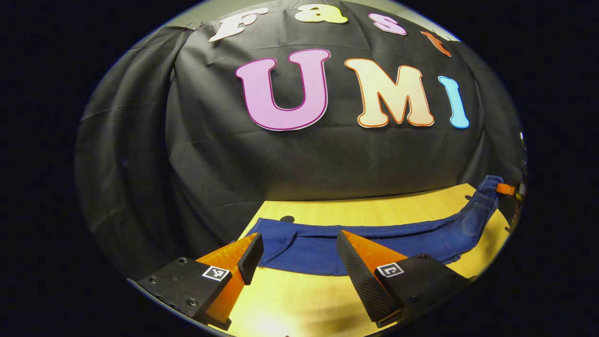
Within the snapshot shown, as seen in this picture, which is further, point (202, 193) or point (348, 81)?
point (202, 193)

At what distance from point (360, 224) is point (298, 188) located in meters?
0.287

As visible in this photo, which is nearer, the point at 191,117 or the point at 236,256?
the point at 236,256

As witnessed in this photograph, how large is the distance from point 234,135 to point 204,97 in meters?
0.237

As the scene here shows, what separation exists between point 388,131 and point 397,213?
1.110ft

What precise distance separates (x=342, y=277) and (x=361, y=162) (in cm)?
41.7

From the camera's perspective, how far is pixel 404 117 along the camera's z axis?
16.18 inches

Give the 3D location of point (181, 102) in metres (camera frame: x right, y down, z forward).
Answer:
(-0.518, -0.334, 0.466)

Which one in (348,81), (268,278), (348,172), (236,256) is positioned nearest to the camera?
(236,256)

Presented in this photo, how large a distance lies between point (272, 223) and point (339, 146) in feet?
1.254

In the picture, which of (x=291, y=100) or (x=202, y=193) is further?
(x=202, y=193)

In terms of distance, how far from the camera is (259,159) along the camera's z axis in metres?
0.566

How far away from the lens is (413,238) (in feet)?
1.035

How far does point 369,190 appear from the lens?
56.6 cm

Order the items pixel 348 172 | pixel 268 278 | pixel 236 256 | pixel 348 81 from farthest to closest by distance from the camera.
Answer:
pixel 348 172 > pixel 348 81 > pixel 268 278 > pixel 236 256

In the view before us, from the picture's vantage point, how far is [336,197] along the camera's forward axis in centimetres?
60.9

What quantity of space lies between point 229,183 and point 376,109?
675mm

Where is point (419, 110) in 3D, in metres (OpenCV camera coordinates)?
(0.431, -0.238, 0.388)

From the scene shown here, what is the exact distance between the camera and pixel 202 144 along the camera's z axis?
1.823ft

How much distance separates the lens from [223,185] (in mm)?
645

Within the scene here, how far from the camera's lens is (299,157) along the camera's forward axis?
1.773ft

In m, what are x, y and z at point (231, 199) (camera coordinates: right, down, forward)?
(-0.325, 0.167, 0.671)

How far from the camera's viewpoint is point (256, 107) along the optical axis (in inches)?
18.66
